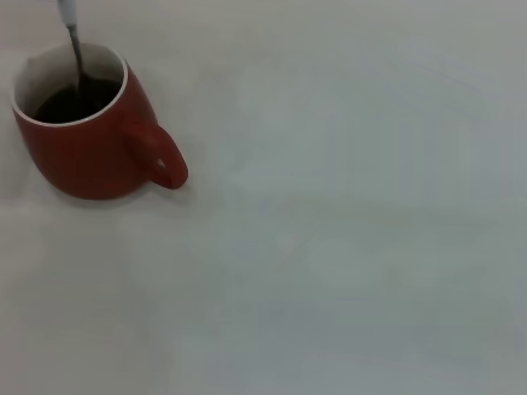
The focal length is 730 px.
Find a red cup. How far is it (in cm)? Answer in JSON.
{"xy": [103, 155], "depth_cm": 53.0}
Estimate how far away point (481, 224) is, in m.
0.57
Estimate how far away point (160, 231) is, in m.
0.57
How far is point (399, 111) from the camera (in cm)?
62.6
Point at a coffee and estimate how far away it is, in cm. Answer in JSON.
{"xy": [68, 105], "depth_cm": 55.9}
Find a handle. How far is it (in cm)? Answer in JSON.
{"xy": [148, 135], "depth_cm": 52.7}
